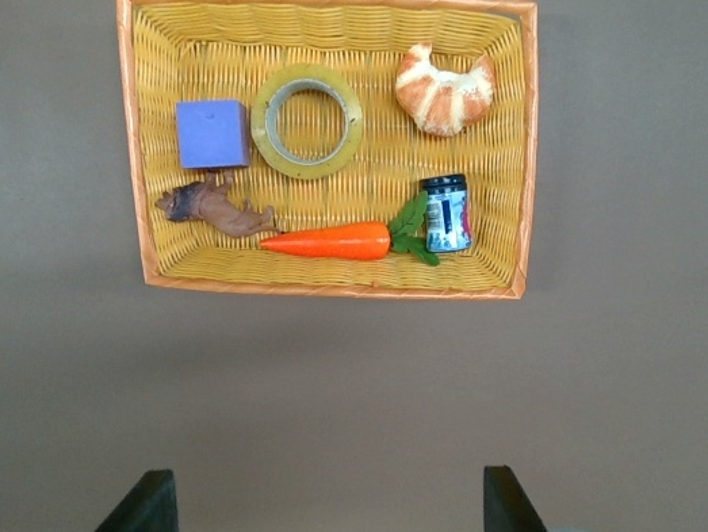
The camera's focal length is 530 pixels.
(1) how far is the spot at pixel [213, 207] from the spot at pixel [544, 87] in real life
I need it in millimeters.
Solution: 373mm
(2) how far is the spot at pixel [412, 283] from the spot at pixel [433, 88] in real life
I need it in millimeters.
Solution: 196mm
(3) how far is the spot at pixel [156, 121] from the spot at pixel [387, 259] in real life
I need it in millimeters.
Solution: 277mm
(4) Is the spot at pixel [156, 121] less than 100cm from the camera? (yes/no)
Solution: yes
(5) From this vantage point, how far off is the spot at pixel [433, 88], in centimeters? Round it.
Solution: 52cm
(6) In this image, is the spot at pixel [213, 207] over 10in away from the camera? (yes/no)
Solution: yes
